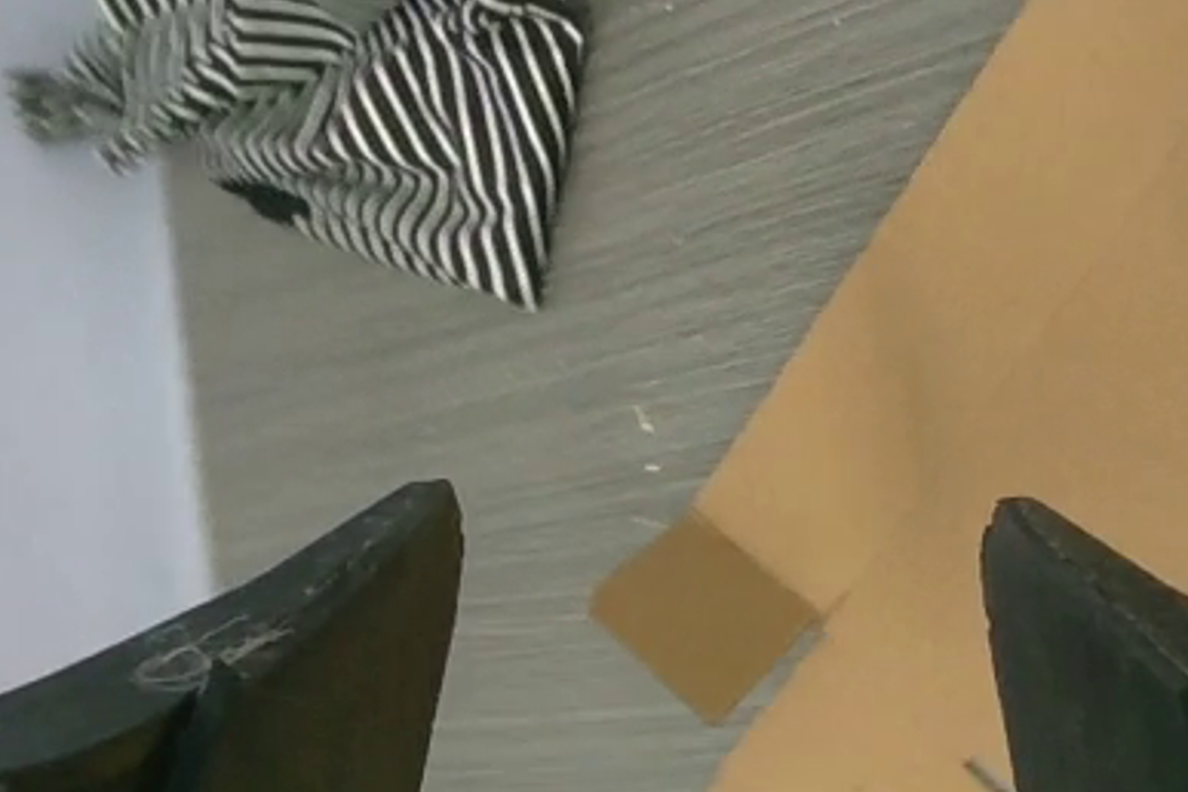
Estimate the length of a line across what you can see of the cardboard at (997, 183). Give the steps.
Real size ≈ 5.9 cm
Edges: (937, 142), (1095, 249)
Size in the image = √((1095 − 937)² + (249 − 142)²) = 191 px
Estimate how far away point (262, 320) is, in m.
0.524
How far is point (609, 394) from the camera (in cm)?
43.2
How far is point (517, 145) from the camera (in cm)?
43.2
